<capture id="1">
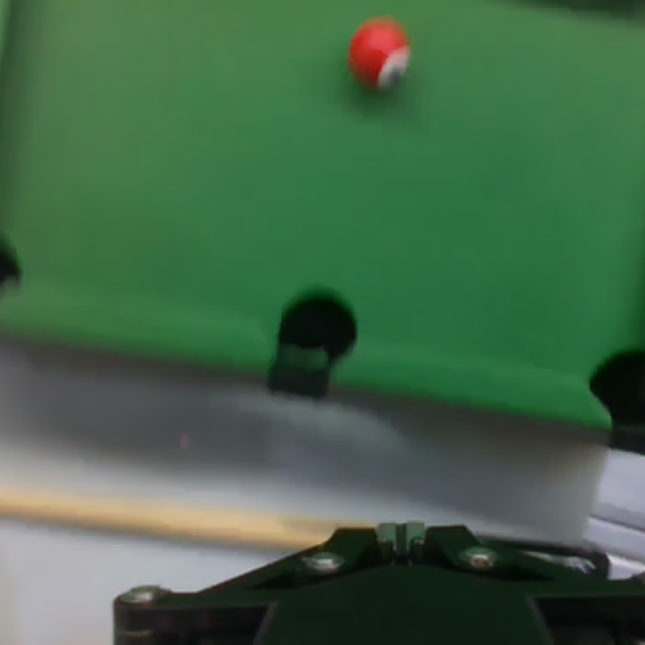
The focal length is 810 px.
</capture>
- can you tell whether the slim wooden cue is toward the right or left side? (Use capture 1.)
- Left
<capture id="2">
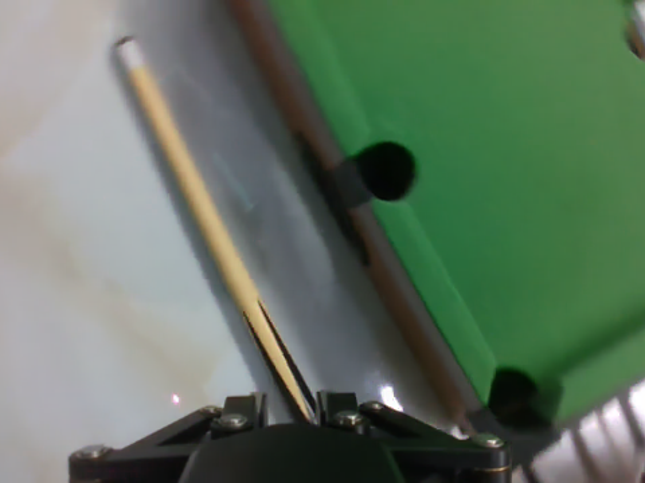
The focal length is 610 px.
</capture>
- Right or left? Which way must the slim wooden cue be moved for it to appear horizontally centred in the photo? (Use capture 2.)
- Right
